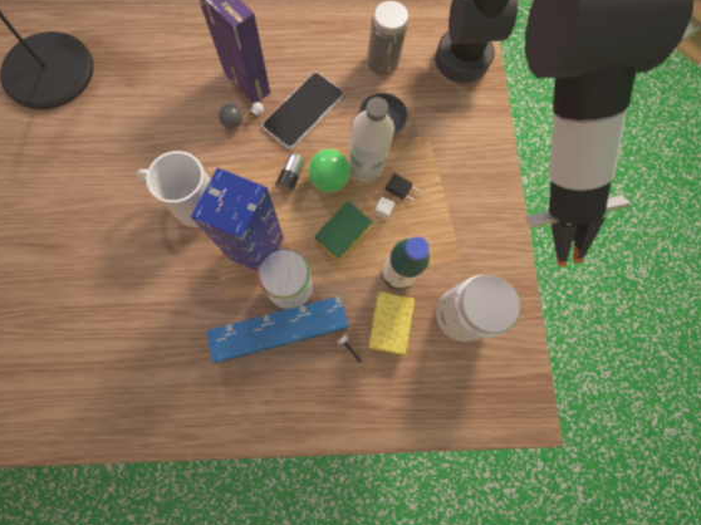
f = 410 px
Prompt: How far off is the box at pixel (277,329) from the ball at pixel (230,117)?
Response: Around 0.377m.

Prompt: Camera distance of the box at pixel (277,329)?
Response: The depth is 0.622m.

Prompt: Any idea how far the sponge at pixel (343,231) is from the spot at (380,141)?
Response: Roughly 0.154m.

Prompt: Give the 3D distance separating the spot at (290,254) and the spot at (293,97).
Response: Approximately 0.345m.

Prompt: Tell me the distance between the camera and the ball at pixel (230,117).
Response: I'd estimate 0.705m.

